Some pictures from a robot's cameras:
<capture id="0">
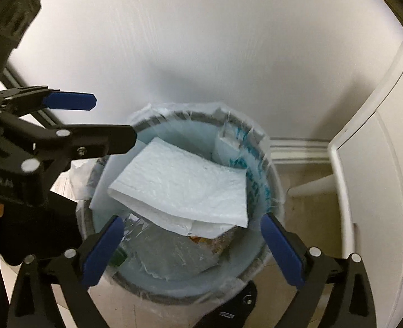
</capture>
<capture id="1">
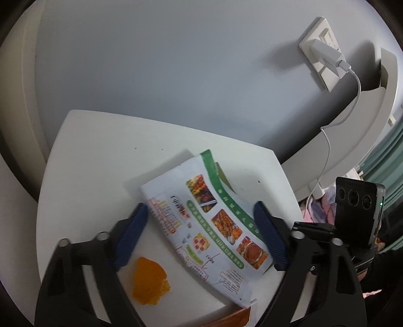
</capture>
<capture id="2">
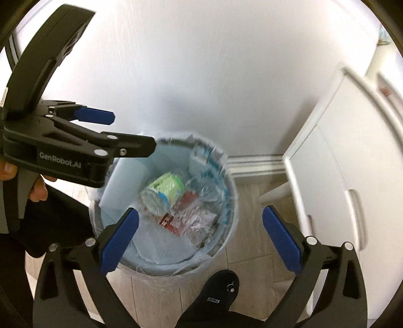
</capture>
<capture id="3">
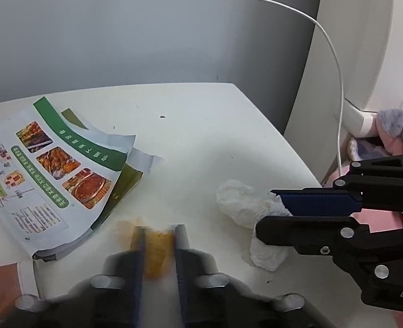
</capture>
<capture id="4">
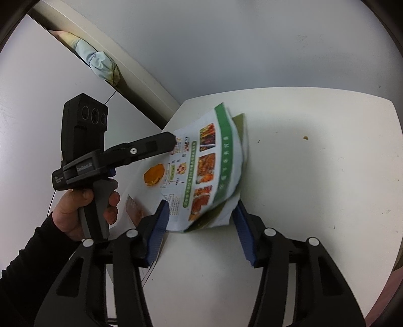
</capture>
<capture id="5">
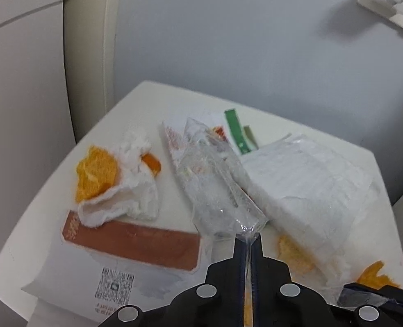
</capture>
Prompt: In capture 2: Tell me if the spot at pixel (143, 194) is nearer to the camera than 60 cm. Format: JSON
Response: {"estimate": true}

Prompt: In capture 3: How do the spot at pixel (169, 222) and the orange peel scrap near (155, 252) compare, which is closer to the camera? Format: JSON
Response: {"estimate": "orange peel scrap near (155, 252)"}

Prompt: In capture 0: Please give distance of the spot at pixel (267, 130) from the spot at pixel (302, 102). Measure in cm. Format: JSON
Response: {"estimate_cm": 14.3}

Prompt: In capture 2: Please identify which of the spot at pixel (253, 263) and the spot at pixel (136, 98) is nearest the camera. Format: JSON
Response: {"estimate": "spot at pixel (136, 98)"}

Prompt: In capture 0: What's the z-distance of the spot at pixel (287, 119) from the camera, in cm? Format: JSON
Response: {"estimate_cm": 41.0}

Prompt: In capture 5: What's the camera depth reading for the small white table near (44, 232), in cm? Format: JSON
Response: {"estimate_cm": 17.7}

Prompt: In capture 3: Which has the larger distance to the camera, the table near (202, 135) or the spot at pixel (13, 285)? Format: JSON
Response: {"estimate": "table near (202, 135)"}

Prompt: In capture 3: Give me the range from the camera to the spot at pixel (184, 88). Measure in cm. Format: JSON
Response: {"estimate_cm": 29.5}

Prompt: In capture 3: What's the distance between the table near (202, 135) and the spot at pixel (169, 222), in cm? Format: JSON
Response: {"estimate_cm": 9.9}

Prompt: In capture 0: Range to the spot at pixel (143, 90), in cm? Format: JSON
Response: {"estimate_cm": 32.1}

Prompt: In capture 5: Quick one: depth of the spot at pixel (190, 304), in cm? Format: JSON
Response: {"estimate_cm": 7.1}

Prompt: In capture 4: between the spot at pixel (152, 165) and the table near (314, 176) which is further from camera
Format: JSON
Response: {"estimate": "spot at pixel (152, 165)"}

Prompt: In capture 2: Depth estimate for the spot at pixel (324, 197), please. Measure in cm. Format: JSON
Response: {"estimate_cm": 19.3}

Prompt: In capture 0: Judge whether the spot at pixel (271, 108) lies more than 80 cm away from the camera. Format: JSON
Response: {"estimate": false}

